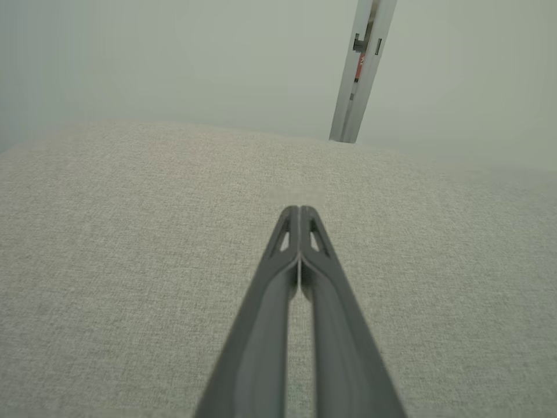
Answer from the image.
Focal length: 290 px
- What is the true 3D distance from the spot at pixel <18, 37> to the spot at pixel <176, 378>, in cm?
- Roughly 87.4 centimeters
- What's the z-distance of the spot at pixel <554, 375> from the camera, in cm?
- Roughly 17.8 centimeters
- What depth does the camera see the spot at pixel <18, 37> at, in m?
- Roughly 0.630 meters
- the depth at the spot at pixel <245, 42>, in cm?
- Roughly 63.1 centimeters
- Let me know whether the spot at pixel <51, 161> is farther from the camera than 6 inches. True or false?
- True
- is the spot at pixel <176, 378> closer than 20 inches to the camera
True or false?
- True
